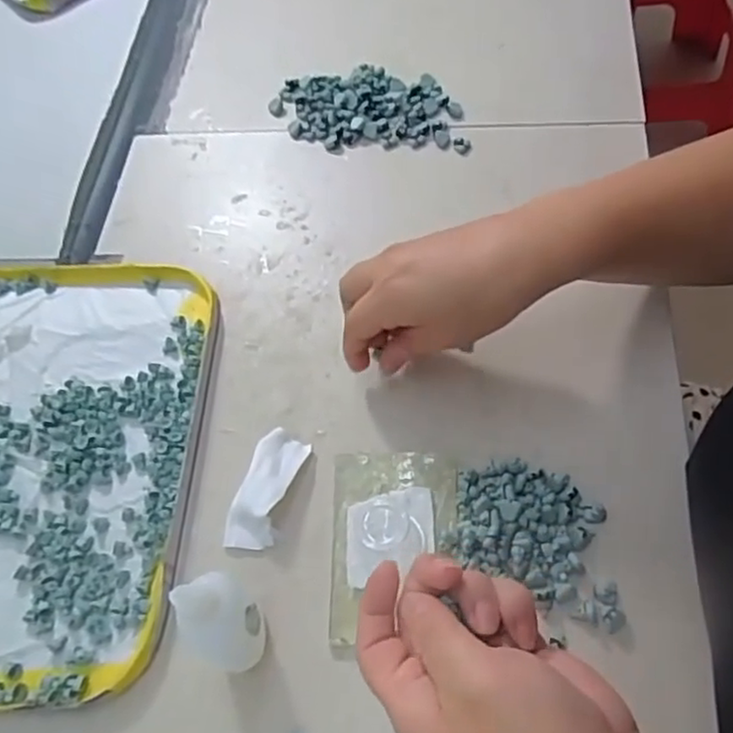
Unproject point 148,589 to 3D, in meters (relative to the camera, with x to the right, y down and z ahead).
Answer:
(-0.113, 0.123, 0.375)

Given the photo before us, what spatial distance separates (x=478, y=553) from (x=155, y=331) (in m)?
0.262

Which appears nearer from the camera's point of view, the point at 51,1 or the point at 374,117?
the point at 374,117

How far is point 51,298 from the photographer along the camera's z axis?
50.0 cm

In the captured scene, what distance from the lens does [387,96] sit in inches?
21.67

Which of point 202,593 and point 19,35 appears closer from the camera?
point 202,593

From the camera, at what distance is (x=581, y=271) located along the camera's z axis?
1.134 feet

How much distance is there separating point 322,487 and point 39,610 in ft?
0.532

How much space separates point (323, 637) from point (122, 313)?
26.1 centimetres

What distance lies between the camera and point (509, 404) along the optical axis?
40.6 cm

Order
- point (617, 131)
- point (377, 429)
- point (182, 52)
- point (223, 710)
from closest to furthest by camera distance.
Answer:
point (223, 710), point (377, 429), point (617, 131), point (182, 52)

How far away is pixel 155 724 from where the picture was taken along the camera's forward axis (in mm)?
346

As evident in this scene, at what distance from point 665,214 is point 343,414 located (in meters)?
0.217

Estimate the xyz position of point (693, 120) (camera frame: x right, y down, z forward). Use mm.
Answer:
(734, -535, 1447)

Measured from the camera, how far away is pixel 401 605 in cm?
28.6

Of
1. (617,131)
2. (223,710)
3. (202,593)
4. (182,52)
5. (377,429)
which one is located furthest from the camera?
(182,52)

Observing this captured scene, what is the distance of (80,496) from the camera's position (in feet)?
1.358

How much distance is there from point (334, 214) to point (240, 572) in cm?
26.3

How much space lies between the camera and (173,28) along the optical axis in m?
0.647

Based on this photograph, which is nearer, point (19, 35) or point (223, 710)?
point (223, 710)

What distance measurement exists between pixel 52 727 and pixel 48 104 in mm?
501

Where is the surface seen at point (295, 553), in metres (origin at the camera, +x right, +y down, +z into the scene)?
(-0.036, 0.106, 0.377)

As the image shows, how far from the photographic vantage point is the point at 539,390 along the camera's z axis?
15.98 inches
